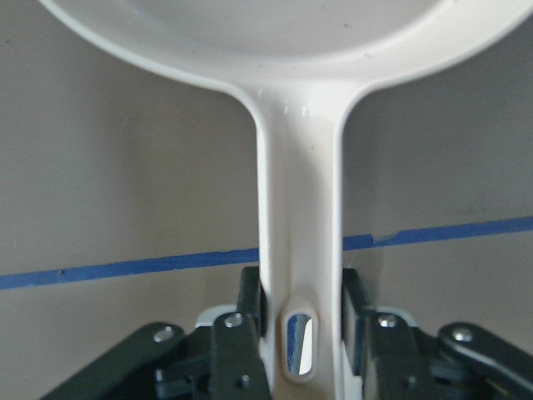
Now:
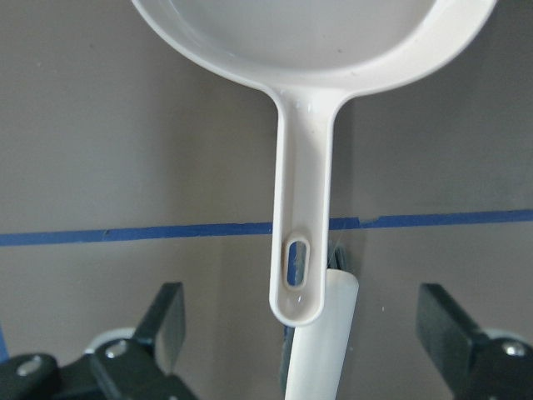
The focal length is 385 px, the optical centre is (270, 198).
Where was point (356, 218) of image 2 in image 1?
[369, 236]
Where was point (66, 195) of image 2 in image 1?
[5, 232]
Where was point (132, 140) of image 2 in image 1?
[77, 159]
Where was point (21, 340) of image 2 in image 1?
out of view
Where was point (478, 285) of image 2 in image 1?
[520, 303]
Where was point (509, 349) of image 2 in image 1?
on the gripper
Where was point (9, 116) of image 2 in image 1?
out of view
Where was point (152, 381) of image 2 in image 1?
on the gripper
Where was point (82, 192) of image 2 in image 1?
[24, 228]
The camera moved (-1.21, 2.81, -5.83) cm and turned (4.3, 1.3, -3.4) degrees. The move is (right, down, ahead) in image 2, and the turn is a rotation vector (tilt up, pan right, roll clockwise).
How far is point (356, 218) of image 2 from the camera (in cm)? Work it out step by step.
In image 1: (369, 236)
Lens distortion: small
Without the rotation = (369, 236) rotated by (-4.3, -1.3, 3.4) degrees = (357, 271)
Disparity in y = 271 - 218 = 53 px
Pixels from centre = 271 - 198 = 73 px
Depth = (focal length × move down - pixels from centre × move ahead) / disparity = (385 × 2.81 - 73 × (-5.83)) / 53 = (1081.85 - (-425.59)) / 53 = 1507.44 / 53 = 28.4 cm
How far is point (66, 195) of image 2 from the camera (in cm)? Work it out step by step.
In image 1: (5, 232)
Lens distortion: small
Without the rotation = (5, 232) rotated by (-4.3, -1.3, 3.4) degrees = (-13, 246)
Disparity in x = -13 - 66 = -79 px
Pixels from centre = -13 - 270 = -283 px
Depth = (focal length × move right - pixels from centre × move ahead) / disparity = (385 × (-1.21) - (-283) × (-5.83)) / (-79) = (-465.85 - 1649.89) / (-79) = -2115.74 / (-79) = 26.8 cm
